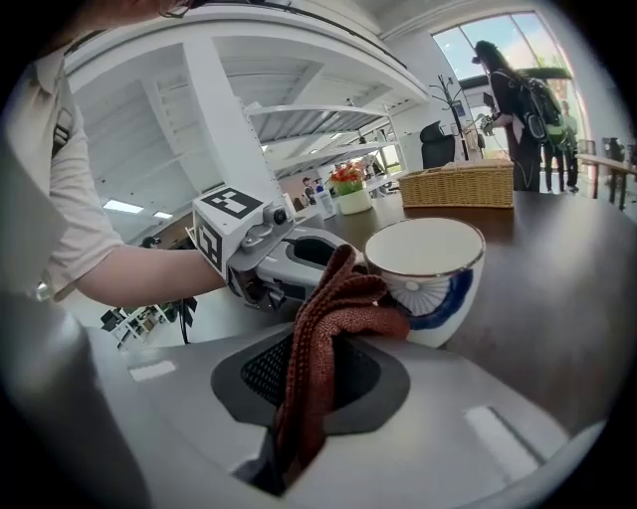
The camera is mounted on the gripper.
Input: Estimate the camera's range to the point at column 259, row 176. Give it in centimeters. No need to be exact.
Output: Maybe 80 cm.
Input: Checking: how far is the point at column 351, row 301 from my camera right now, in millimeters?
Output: About 85 mm from the camera.
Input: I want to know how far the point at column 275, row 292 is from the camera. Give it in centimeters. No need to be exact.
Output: About 18 cm.
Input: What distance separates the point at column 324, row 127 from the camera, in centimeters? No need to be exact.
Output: 161 cm from the camera.
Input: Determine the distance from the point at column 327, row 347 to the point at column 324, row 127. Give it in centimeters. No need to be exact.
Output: approx 223 cm
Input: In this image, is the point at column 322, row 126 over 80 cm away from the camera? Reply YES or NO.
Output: YES
